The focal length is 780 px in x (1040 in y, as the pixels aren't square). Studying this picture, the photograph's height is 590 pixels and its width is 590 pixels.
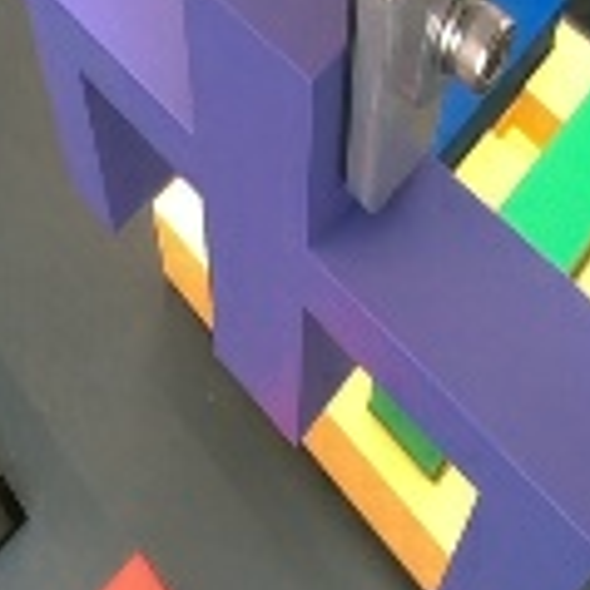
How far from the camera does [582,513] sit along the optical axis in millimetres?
122

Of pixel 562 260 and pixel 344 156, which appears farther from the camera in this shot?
pixel 562 260

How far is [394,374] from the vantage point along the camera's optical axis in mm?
138

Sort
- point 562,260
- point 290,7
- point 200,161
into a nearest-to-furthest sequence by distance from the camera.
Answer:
point 290,7, point 200,161, point 562,260

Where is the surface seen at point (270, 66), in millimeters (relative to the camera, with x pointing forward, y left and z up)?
(119, 4, 27)

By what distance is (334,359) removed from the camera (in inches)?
7.21

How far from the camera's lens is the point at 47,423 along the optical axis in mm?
400

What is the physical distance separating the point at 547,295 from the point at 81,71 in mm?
108

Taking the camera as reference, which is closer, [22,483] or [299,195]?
[299,195]

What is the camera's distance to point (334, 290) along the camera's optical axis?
13.8 centimetres

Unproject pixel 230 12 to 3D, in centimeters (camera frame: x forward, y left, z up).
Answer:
(12.0, 1.0, 3.3)

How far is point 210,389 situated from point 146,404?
0.034 m

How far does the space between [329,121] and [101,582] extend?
0.293 metres

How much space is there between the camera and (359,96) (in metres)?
0.119

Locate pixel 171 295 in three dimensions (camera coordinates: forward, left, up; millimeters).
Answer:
(430, 69, 0)

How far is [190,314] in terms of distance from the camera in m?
0.425

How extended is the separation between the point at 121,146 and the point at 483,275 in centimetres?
10.7

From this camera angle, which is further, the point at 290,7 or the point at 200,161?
the point at 200,161

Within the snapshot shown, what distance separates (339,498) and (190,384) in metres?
0.090

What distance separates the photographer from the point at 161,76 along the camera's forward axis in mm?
157

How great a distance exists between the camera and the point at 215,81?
0.133 m

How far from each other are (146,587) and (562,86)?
0.293m

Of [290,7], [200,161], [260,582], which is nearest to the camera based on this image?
[290,7]
